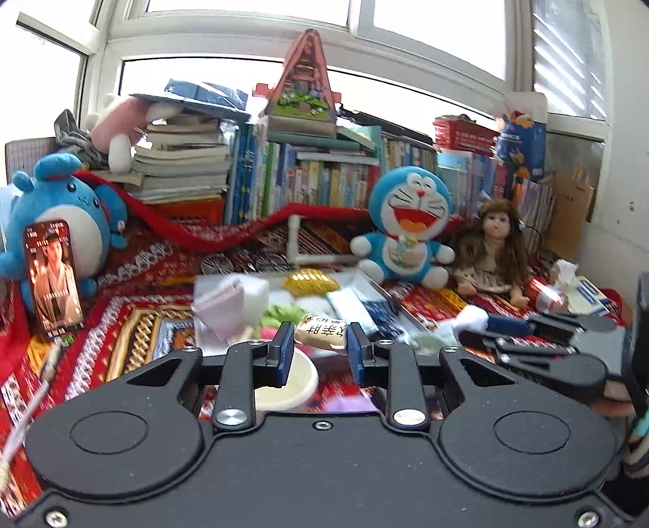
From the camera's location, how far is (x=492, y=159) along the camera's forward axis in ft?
2.785

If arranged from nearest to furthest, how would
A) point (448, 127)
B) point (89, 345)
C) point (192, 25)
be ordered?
point (89, 345)
point (192, 25)
point (448, 127)

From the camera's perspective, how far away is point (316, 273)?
465mm

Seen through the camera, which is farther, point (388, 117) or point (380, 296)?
point (388, 117)

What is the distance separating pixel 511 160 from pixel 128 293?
1.150m

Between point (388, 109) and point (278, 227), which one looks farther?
point (388, 109)

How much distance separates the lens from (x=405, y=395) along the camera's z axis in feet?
0.225

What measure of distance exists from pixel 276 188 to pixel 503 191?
75.6 cm

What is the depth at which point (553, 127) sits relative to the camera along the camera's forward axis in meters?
0.835

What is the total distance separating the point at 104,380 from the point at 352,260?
1.872 ft

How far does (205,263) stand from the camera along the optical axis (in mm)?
561

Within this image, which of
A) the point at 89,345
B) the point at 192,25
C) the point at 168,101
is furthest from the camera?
the point at 192,25

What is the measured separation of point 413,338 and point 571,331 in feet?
0.664

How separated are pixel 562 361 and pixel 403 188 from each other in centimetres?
45.2

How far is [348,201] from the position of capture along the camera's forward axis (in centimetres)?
74.1

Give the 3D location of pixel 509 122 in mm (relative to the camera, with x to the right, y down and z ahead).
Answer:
(637, -454, 817)

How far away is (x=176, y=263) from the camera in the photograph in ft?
1.819

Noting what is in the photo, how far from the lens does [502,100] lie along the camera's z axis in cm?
88.4

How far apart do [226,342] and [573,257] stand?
1081mm

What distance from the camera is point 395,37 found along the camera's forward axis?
0.731 m

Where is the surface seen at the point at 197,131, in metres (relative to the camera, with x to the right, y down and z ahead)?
(-0.252, -0.250, 0.538)

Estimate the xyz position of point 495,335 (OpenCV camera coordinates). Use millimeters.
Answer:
(158, 72, 238)

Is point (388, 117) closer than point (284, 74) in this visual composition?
No
